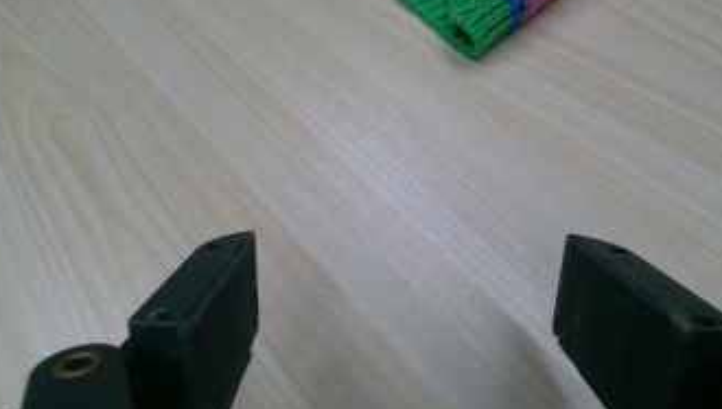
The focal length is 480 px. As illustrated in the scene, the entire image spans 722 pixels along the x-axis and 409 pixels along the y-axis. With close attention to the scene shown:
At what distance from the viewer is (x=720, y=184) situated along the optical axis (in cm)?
13.1

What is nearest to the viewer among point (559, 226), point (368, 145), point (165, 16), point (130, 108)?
point (559, 226)

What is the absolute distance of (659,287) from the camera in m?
0.071

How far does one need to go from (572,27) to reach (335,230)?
115 mm

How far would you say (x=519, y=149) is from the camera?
145 millimetres

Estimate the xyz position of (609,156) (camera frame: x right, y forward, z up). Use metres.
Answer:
(0.073, 0.140, 0.014)

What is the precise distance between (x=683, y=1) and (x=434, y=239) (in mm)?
135

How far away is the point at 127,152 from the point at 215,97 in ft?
0.116

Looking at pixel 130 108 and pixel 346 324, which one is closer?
pixel 346 324

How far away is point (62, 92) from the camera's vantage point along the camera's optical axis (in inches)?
7.18

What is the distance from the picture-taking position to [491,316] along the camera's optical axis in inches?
4.60

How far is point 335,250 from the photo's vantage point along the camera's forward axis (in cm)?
13.2

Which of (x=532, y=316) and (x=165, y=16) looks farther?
(x=165, y=16)

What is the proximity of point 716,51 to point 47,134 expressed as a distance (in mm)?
232

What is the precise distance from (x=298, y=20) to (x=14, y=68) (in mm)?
117

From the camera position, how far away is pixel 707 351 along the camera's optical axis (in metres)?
0.061

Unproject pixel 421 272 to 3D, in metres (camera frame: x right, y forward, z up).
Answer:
(0.016, 0.125, -0.018)

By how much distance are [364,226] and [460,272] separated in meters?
0.030

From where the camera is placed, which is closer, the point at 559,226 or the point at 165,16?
the point at 559,226

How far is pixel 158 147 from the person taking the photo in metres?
0.161

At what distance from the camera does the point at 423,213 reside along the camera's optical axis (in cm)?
13.6

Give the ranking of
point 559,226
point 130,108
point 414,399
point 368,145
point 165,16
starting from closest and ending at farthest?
point 414,399 < point 559,226 < point 368,145 < point 130,108 < point 165,16

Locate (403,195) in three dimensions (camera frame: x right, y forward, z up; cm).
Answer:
(1.2, 14.0, 0.2)
